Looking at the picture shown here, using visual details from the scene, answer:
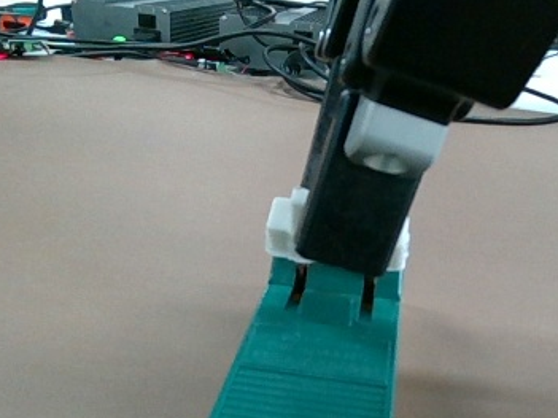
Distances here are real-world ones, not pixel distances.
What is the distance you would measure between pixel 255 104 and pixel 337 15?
366mm

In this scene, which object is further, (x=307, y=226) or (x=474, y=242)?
(x=474, y=242)

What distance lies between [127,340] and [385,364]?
10.3 cm

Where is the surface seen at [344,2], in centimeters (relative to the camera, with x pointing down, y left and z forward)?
(-6.0, -1.9, 18.2)

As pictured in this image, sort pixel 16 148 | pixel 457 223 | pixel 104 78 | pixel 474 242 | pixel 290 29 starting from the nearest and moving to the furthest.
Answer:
pixel 474 242, pixel 457 223, pixel 16 148, pixel 104 78, pixel 290 29

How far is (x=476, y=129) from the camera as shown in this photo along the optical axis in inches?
20.15

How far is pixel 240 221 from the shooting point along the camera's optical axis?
323 millimetres

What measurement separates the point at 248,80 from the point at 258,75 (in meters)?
0.03

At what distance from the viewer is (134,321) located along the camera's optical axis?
0.23 meters

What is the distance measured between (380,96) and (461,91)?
1.9 centimetres

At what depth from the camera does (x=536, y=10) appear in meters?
0.12

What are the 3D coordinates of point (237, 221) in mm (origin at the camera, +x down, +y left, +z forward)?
(7, 21, 323)

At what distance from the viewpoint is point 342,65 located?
0.15 m

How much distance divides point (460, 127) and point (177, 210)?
11.18 inches

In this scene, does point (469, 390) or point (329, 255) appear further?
point (469, 390)

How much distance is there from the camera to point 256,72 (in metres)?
0.67

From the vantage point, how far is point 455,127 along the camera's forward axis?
51.3cm

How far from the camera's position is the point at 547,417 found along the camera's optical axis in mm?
187

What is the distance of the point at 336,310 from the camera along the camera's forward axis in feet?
0.59

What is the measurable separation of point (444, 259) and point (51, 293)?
0.17m

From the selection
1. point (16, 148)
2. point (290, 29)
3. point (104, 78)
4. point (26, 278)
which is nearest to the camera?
point (26, 278)

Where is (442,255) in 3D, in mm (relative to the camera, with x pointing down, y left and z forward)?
(22, -80, 293)

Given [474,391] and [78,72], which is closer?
[474,391]
